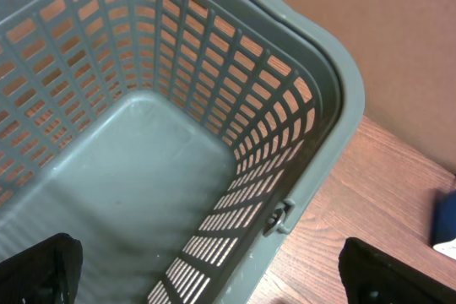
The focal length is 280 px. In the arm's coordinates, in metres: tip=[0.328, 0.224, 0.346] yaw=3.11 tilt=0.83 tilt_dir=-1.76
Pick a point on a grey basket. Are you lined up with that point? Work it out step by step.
Grey basket: pixel (148, 119)
Spot straight below the gripper: (166, 254)
Offset right in the image ≈ -0.045 m
Offset up in the image ≈ 0.217 m
Image right, in the arm's axes = (cos(yaw), sin(yaw)) = (cos(3.11), sin(3.11)) = (-1.000, 0.032)
Image up, in the arm's axes = (-sin(yaw), cos(yaw)) = (-0.032, -1.000)
Move = offset right * image right + offset up * image up = -0.045 * (-1.000, 0.032) + 0.217 * (-0.032, -1.000) = (0.038, -0.218) m
Target = tip + move = (0.328, 0.224) + (0.038, -0.218) = (0.366, 0.006) m
Distance to move = sqrt(0.038^2 + (-0.218)^2) = 0.221 m
Lined up (within 0.02 m)? 0.221 >= 0.02, so no
